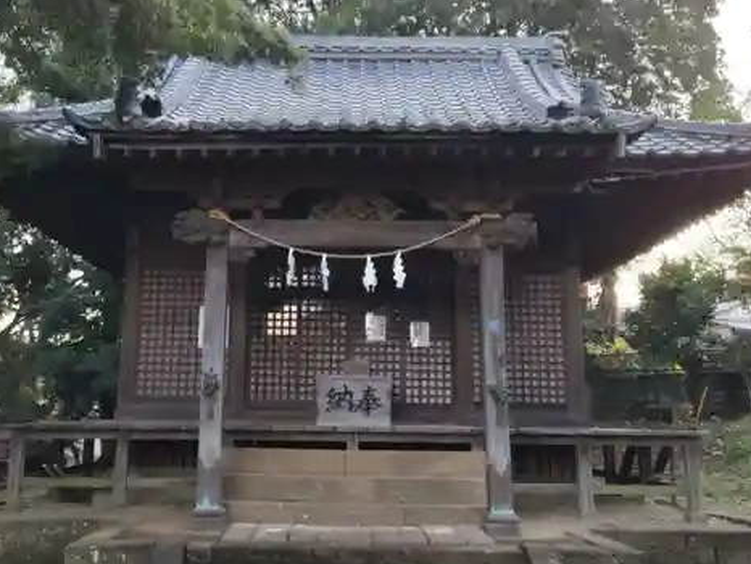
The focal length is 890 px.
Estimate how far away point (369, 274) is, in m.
7.789
